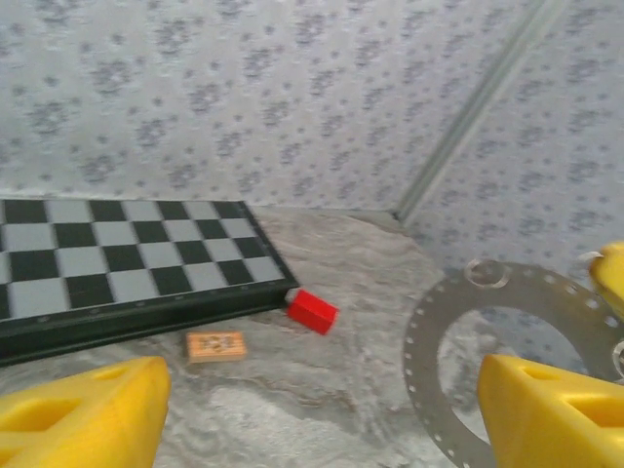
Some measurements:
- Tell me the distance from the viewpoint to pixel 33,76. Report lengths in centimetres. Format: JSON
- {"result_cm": 41.3}
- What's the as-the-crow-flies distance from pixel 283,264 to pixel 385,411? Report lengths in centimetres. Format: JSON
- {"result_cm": 22.3}
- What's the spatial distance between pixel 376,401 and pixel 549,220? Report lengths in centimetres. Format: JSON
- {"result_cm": 49.0}
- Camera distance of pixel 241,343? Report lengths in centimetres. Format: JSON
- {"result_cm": 42.5}
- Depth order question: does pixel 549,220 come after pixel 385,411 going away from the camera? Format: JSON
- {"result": true}
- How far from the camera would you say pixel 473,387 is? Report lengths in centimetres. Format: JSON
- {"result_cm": 55.3}
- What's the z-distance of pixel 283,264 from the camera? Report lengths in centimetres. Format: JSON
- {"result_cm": 51.7}
